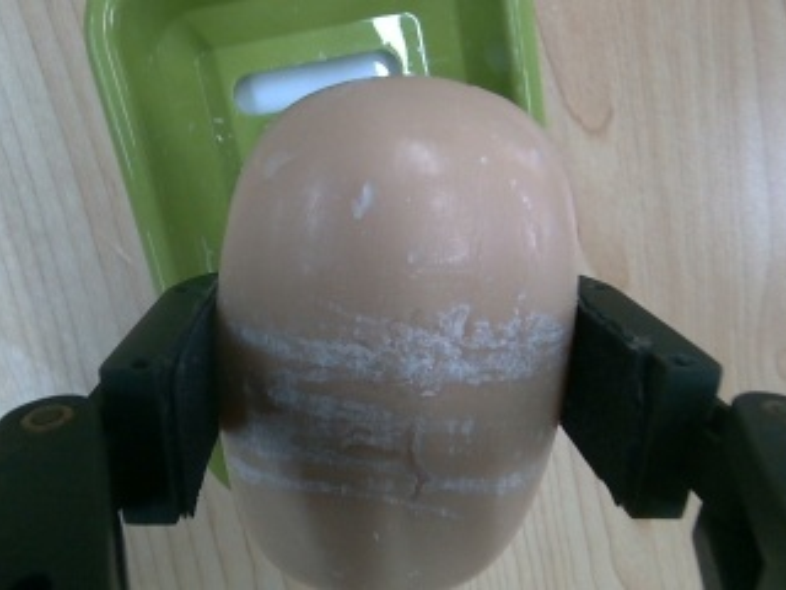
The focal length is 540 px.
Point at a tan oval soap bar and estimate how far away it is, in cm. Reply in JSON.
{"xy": [396, 276], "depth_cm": 6.8}
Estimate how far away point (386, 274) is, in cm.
6.8
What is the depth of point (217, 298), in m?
0.081
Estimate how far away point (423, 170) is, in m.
0.068
